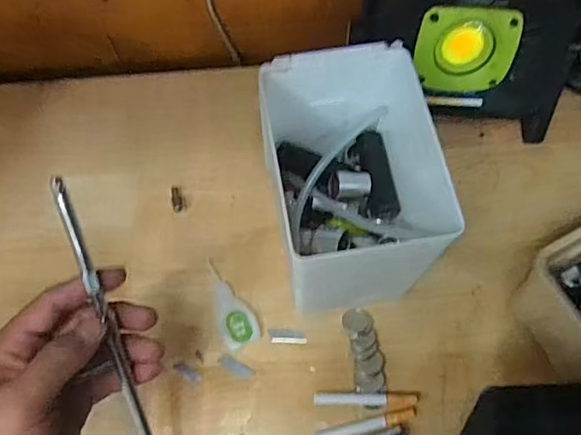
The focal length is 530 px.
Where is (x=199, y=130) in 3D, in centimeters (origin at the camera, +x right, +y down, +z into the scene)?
(-9.4, -9.0, 55.0)

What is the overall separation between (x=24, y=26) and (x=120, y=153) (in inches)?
7.57

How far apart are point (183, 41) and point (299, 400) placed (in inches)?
16.33

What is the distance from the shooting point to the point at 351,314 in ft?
1.528

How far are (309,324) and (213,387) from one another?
0.318 ft

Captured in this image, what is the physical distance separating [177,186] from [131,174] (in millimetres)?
49

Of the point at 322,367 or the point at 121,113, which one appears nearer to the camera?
the point at 322,367

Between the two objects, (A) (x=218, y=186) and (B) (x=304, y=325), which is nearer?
(B) (x=304, y=325)

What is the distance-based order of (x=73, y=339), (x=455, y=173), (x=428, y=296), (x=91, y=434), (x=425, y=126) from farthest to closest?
(x=455, y=173)
(x=428, y=296)
(x=91, y=434)
(x=425, y=126)
(x=73, y=339)

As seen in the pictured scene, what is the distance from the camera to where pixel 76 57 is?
0.614m

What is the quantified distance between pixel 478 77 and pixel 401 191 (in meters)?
0.139

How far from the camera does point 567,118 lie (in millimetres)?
558

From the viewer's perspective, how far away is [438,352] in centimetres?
46.1

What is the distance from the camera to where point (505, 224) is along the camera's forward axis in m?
0.509

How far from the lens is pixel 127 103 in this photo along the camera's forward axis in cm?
55.7

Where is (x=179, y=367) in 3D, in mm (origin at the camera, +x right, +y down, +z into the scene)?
(-94, 128, 451)

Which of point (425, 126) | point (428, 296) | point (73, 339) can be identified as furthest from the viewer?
point (428, 296)

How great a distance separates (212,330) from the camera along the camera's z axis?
462 mm

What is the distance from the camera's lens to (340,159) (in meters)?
0.493

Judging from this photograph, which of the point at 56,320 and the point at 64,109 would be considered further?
the point at 64,109

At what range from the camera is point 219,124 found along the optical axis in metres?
0.554

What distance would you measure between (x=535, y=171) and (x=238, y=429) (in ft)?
1.213

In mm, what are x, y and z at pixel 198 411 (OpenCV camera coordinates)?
(-76, 160, 439)
